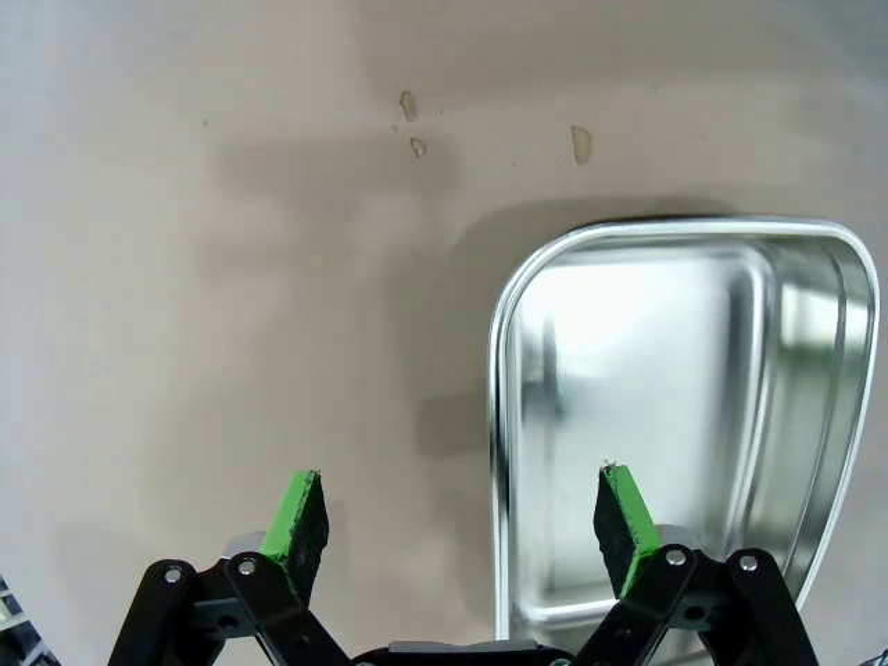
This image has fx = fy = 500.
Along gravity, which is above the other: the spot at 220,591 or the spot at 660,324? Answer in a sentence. The one that's higher is the spot at 220,591.
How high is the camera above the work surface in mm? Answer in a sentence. The lens's height over the work surface is 165 millimeters.
